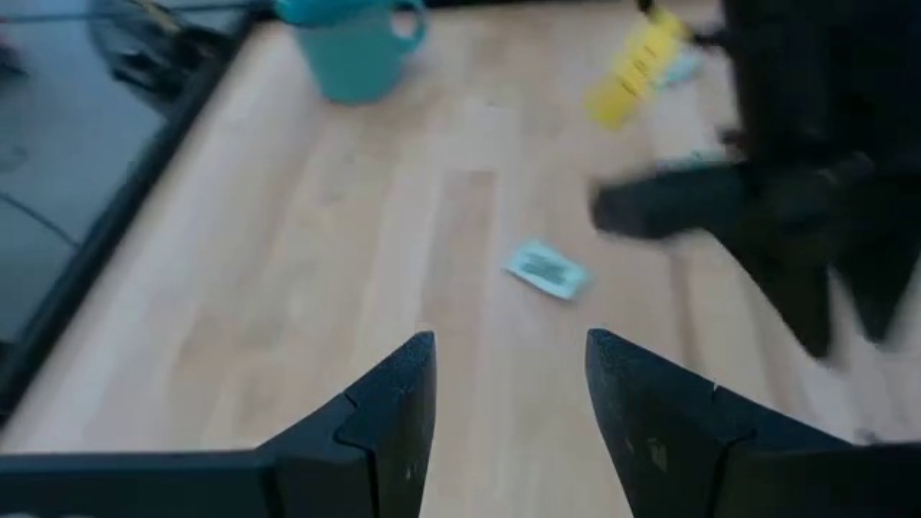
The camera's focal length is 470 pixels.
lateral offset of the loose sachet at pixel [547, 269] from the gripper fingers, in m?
right 0.053 meters
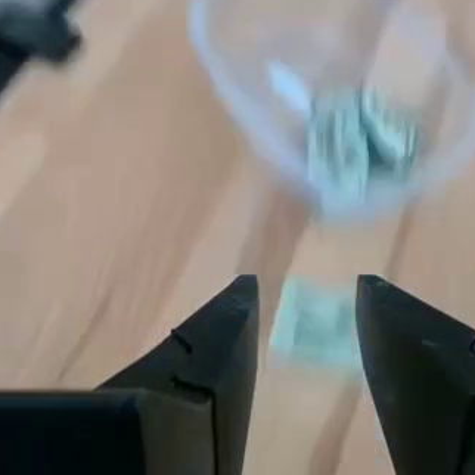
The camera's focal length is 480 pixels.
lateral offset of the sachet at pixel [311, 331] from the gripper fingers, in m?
right 0.012 meters
